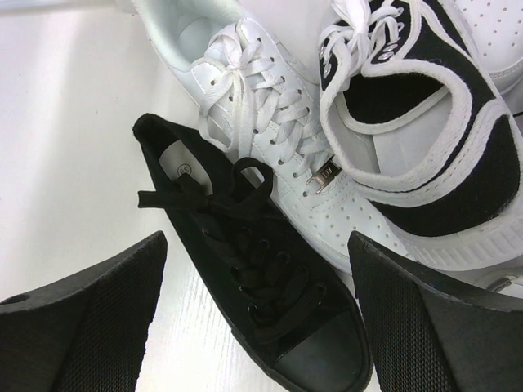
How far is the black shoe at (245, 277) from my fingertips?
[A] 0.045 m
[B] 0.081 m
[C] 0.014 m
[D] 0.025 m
[B] 0.081 m
